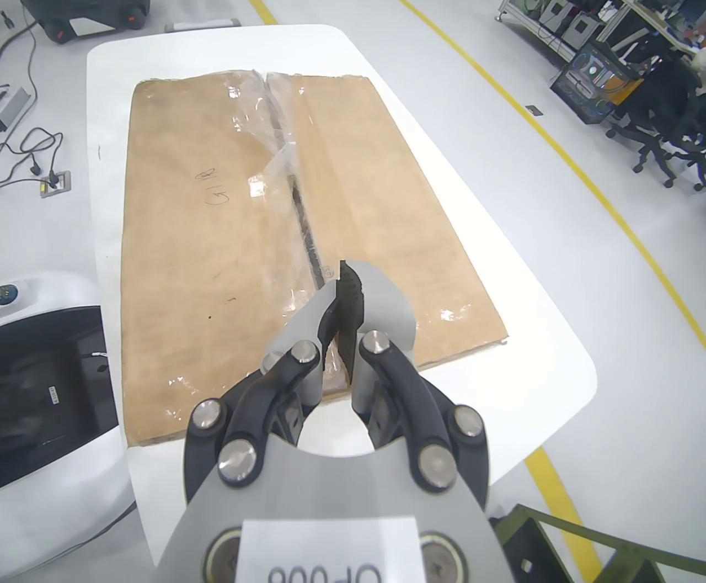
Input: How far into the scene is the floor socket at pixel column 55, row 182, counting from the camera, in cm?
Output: Maybe 96.7 centimetres.
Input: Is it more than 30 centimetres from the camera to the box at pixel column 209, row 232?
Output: No.
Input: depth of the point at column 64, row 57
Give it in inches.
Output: Its depth is about 49.4 inches.
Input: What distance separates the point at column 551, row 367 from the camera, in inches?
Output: About 14.2 inches from the camera.
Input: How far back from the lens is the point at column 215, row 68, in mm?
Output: I'd say 519 millimetres.
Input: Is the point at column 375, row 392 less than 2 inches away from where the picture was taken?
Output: No.
